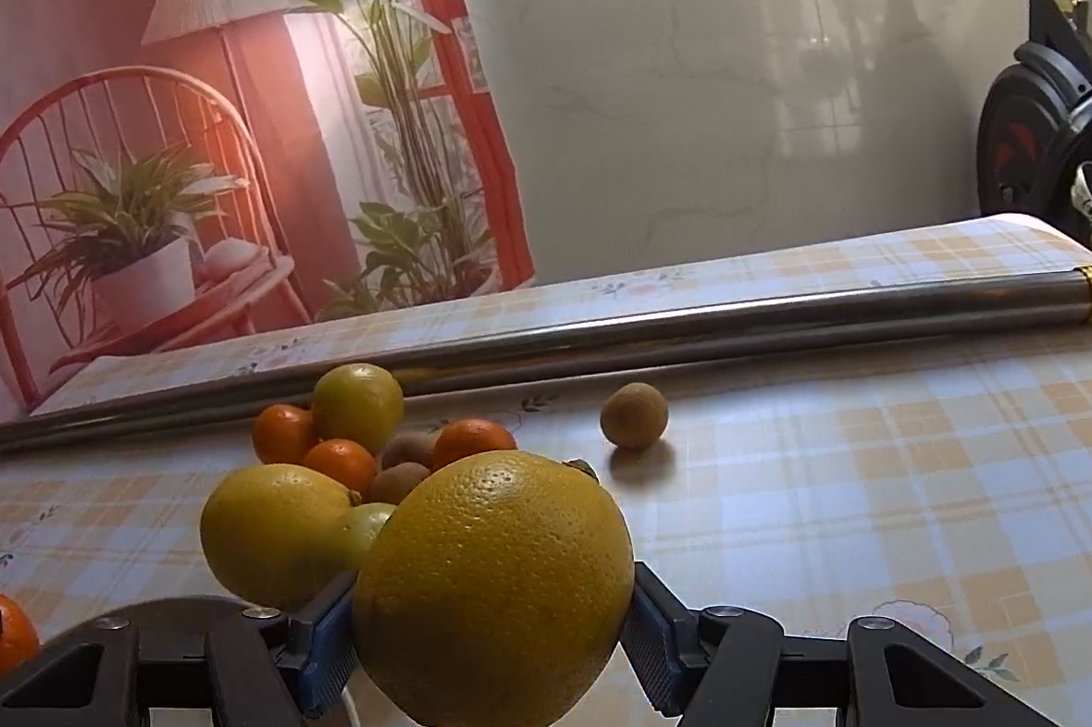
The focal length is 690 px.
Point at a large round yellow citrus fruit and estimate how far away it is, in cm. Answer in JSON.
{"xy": [497, 583], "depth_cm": 10.4}
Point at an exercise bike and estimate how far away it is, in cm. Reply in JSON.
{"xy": [1032, 128], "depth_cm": 79.1}
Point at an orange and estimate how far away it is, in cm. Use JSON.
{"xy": [286, 428], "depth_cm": 33.7}
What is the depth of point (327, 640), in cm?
10.3
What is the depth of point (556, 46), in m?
1.215
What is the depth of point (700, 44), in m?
1.166
